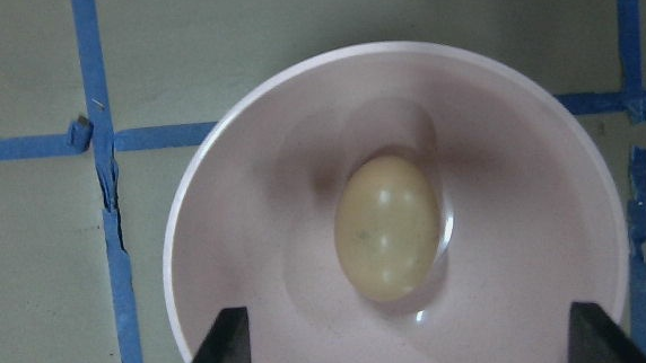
Planning a pinch grasp on the brown-tan egg: how wide is it? Answer in cm. Tell me briefly. The width across the brown-tan egg works out to 4.1 cm.
I want to know how far the pink bowl is from the camera. Answer in cm. Tell me briefly. From the lens, the pink bowl is about 20.8 cm away.
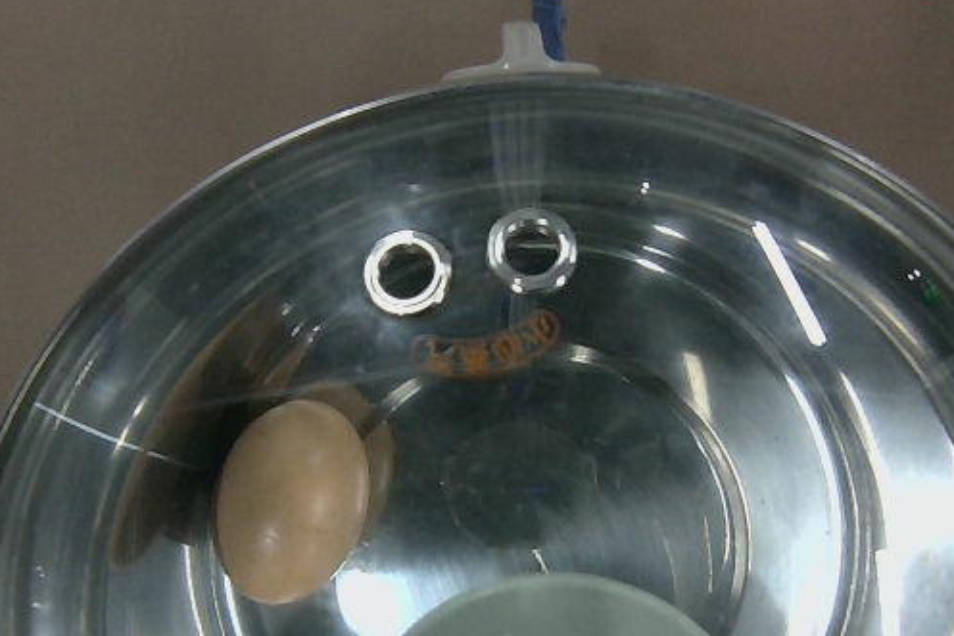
Planning a pinch grasp on the brown egg: how wide is it? Answer in cm. Tell me briefly. The width across the brown egg works out to 4.1 cm.
I want to know how far the brown egg is from the camera. Answer in cm. Tell me briefly. From the lens, the brown egg is about 23.9 cm away.
